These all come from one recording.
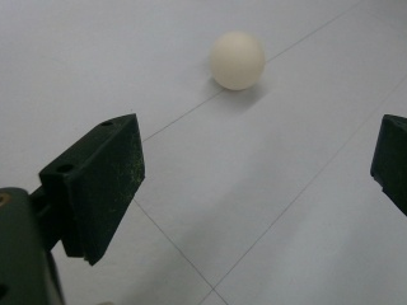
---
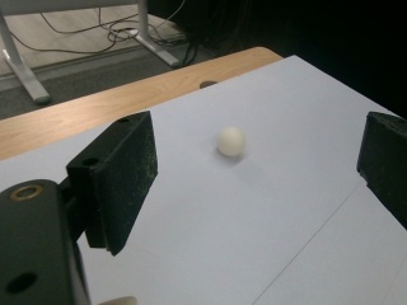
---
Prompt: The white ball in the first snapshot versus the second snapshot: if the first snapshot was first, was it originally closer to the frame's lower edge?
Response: no

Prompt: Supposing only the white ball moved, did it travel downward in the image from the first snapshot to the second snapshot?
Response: yes

